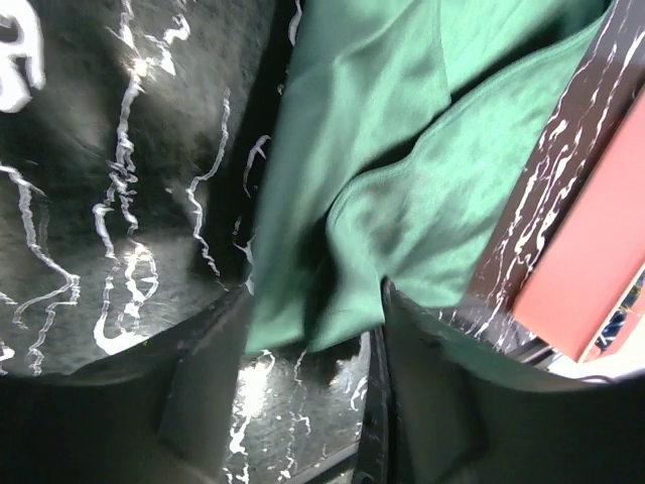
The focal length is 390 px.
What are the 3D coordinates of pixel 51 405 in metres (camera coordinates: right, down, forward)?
(-0.030, 0.018, 0.043)

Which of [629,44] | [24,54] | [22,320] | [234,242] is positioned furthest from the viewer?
[629,44]

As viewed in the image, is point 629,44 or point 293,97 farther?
point 629,44

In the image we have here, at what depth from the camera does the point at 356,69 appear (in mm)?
162

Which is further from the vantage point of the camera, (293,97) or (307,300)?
(307,300)

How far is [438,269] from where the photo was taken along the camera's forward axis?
10.96 inches

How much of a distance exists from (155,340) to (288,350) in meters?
0.156

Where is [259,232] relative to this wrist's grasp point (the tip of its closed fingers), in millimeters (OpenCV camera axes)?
(-27, -25, 25)

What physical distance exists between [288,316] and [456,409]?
0.136 meters

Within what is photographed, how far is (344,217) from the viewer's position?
0.193 m

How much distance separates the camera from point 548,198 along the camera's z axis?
366mm

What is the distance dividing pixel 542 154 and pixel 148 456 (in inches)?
13.72

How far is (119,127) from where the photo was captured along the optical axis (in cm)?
13.2

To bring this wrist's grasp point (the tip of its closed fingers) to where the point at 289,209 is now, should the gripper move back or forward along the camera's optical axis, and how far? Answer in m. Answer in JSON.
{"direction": "forward", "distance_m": 0.021}

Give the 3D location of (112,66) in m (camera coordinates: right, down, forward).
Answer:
(-0.067, -0.057, 0.123)

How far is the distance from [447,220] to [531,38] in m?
0.116

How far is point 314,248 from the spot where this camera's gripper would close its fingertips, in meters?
0.045

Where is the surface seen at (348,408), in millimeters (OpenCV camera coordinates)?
(20, 133, 320)

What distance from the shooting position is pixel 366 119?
7.02 inches

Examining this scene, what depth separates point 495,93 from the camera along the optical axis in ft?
0.736

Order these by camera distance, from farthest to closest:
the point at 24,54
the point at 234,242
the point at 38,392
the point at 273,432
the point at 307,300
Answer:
the point at 273,432 > the point at 307,300 > the point at 234,242 > the point at 24,54 > the point at 38,392

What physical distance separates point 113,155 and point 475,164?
0.654 feet

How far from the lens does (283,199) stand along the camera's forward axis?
16.8cm

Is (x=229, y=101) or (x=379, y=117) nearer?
(x=229, y=101)

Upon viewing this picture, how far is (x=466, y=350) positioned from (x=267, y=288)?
0.115 m

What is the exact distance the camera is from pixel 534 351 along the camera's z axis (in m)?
0.591

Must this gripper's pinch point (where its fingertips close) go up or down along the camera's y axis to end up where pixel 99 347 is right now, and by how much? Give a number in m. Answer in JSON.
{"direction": "down", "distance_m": 0.023}
